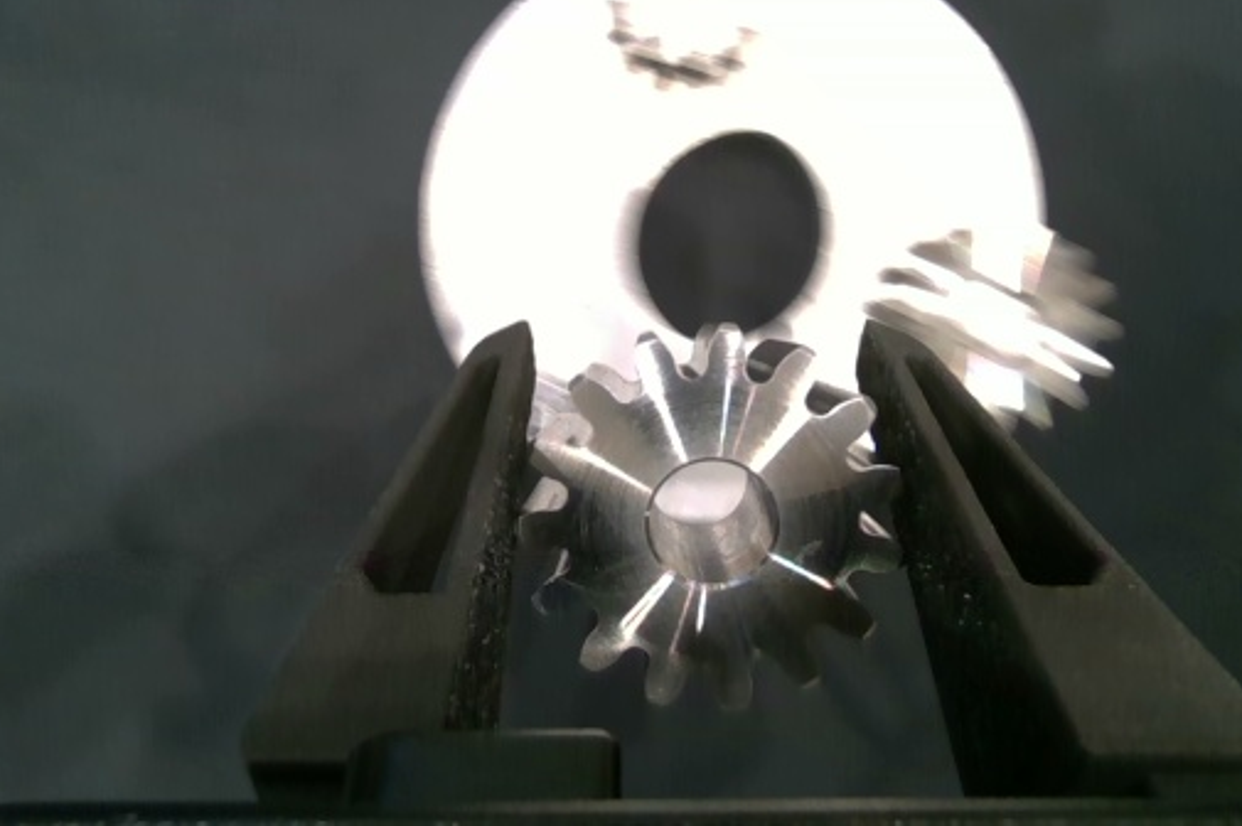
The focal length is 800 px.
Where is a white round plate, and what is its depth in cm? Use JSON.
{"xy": [534, 212], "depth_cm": 18.6}
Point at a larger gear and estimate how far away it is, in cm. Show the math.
Position in the image: (702, 534)
Edge pixels: (554, 574), (869, 453)
Size in the image = sqrt((869 - 554)^2 + (574 - 453)^2) = 337 px
Physical size ≈ 4.3 cm
Depth = focal length * physical size / size in the image = 800 * 4.3 / 337 = 10.2 cm
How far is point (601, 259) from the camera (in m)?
0.189
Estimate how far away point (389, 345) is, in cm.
19.5
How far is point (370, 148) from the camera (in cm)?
18.8
